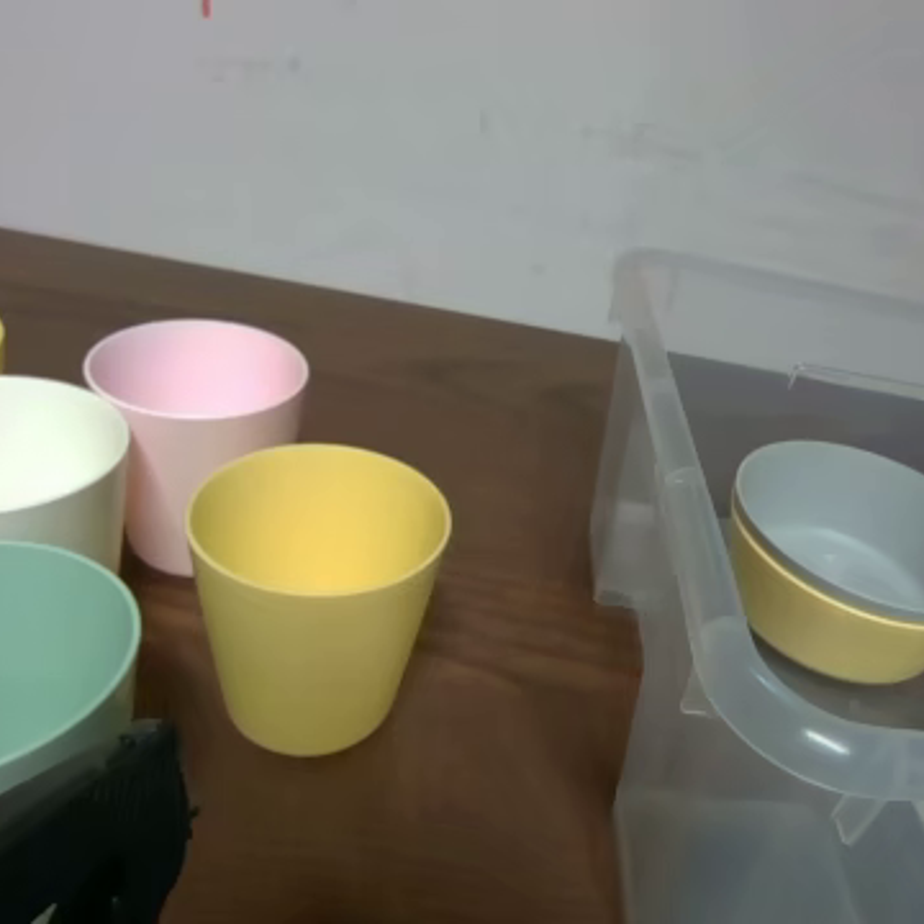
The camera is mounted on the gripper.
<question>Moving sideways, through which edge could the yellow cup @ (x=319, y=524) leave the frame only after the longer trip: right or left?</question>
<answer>Right.</answer>
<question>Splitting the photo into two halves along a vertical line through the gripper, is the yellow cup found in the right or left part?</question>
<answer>Left.</answer>
